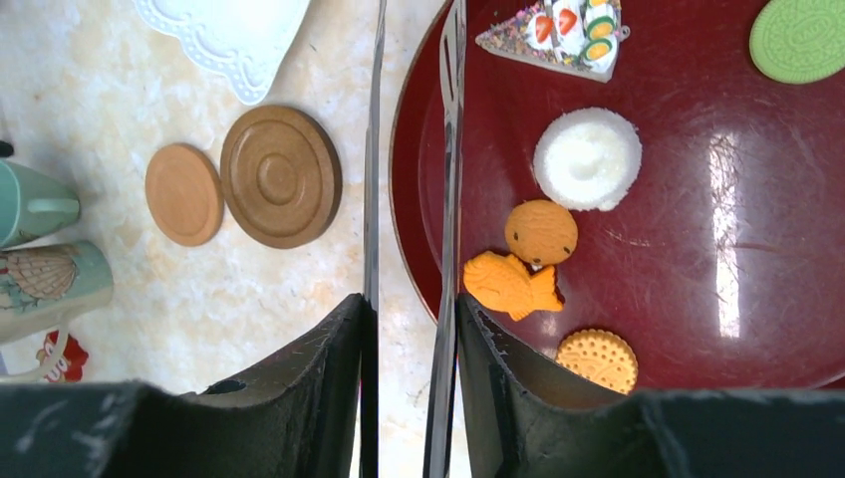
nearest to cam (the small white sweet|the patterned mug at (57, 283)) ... small white sweet
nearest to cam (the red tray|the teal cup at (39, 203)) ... red tray
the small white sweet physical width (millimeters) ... 53
